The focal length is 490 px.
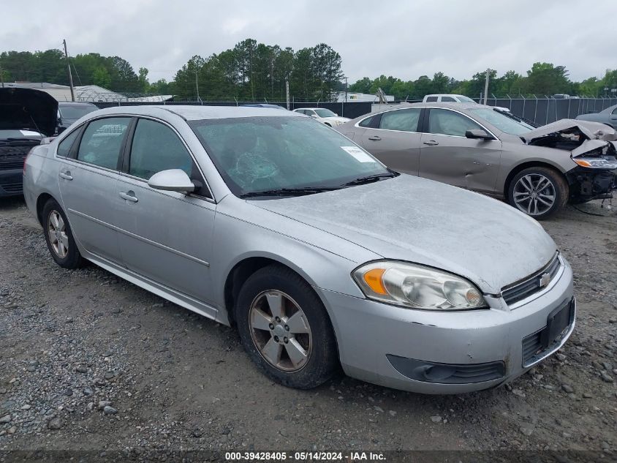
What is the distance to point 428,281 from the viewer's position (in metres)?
2.29

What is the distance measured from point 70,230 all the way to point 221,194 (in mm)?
2116

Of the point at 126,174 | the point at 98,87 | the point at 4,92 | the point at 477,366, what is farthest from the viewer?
the point at 98,87

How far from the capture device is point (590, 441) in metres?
2.33

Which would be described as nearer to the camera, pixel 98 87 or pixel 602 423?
pixel 602 423

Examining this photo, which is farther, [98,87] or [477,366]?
[98,87]

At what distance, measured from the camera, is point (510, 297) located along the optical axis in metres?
2.37

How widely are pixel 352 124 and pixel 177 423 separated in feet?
21.0

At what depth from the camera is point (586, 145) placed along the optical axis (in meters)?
6.13

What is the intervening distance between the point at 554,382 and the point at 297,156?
2120mm

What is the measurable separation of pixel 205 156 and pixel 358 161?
1207 millimetres

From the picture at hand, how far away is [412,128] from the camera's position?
7.42m

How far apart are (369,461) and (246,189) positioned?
1.64 metres

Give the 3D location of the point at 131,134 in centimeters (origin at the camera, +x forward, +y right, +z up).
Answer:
(369, -133, 72)

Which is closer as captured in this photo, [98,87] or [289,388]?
[289,388]

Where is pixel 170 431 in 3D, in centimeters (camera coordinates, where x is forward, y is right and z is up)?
(246, -69, -100)

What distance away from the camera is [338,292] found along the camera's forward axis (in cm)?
235

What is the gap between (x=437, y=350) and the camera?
222 cm

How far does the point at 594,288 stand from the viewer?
4084 mm

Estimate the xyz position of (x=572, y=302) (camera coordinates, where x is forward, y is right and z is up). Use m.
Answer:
(2.79, 1.50, -0.40)

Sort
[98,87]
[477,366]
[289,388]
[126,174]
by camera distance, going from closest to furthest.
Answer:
[477,366]
[289,388]
[126,174]
[98,87]

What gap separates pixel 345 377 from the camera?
2836 millimetres

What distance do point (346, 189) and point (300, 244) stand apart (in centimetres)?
83
